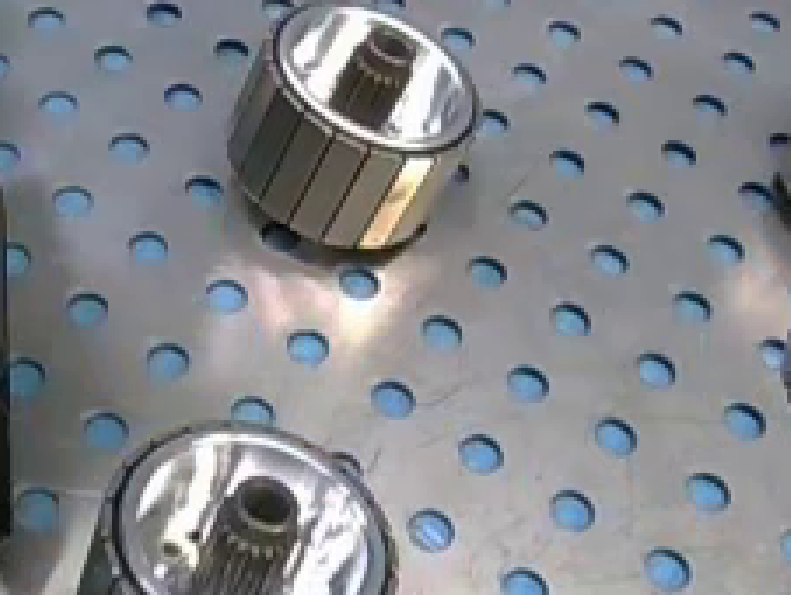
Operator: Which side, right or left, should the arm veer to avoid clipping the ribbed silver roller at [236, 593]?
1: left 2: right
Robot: 2
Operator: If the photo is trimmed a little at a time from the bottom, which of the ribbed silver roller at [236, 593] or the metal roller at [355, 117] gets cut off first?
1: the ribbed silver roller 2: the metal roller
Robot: 1
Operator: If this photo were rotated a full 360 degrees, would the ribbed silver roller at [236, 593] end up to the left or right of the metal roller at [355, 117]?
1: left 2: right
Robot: 1
